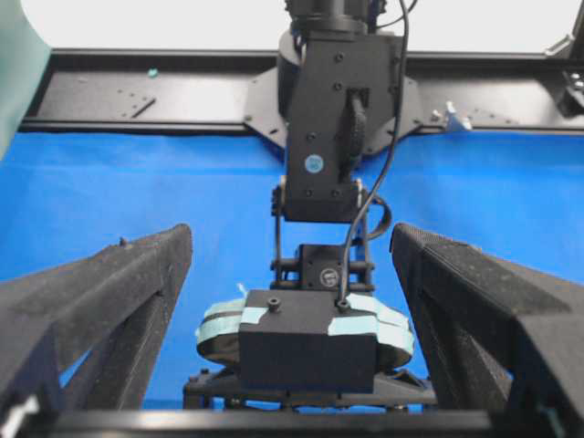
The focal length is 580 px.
Question: Please tell me whether the spot at (580,43) or the spot at (284,130) is farther from the camera. Reply in plain English.
Answer: The spot at (580,43) is the more distant one.

Question: What's the straight distance from the spot at (25,171) over to the dark rail at pixel (138,91)? [mm] Reply in plain English.
Answer: Estimated: 182 millimetres.

Question: Which is further off, the spot at (401,163) or the dark rail at pixel (138,91)? Reply in plain English.
Answer: The dark rail at pixel (138,91) sits farther back.

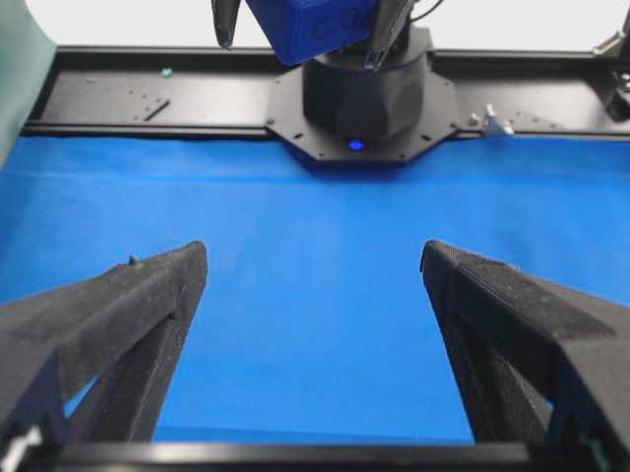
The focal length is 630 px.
Question: Please tell me whether the black rail at pixel (149,97) or the spot at (505,136) is farther from the camera. Reply in plain English.
Answer: The black rail at pixel (149,97) is the more distant one.

Question: What's the straight distance from the black rail at pixel (149,97) over to the spot at (246,303)? [mm] Reply in plain English.
Answer: Estimated: 329 millimetres.

Question: Which is further off, the spot at (79,100) or the spot at (221,254)? Reply in plain English.
Answer: The spot at (79,100) sits farther back.

